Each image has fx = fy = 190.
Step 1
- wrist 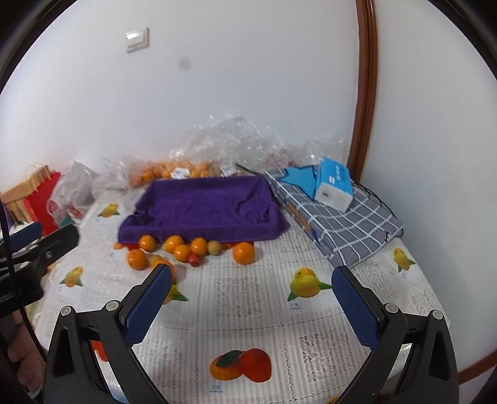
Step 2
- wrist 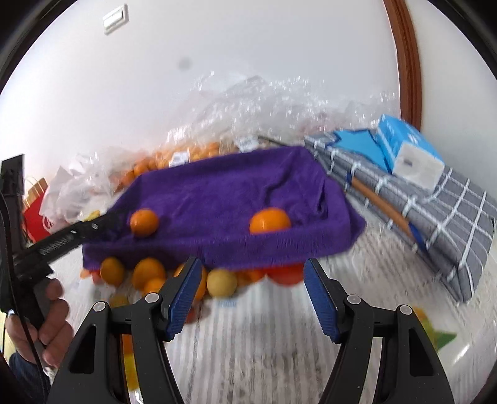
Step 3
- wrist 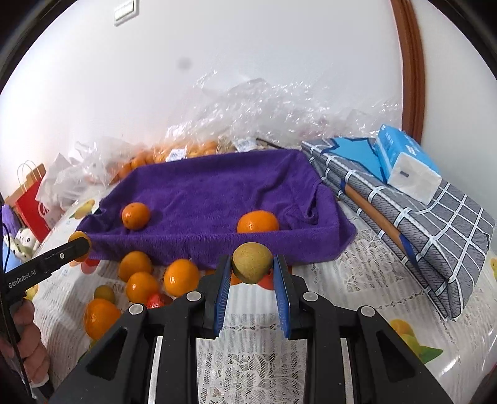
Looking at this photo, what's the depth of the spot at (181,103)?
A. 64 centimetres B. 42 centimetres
B
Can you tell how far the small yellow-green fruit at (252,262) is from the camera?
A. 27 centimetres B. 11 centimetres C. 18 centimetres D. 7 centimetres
B
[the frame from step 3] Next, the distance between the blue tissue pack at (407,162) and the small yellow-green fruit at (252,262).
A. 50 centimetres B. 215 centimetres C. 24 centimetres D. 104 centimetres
C
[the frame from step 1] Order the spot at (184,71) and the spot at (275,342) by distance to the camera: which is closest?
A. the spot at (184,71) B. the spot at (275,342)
B
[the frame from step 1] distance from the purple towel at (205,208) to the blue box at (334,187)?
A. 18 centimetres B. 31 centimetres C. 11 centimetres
B
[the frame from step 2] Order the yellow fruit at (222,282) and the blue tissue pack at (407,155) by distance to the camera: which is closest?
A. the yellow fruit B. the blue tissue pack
A
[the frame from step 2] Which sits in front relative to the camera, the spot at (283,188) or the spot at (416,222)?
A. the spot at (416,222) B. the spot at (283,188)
A
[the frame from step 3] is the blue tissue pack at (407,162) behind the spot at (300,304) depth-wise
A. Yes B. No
A
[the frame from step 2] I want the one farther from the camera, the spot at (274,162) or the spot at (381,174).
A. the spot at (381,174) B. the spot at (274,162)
B
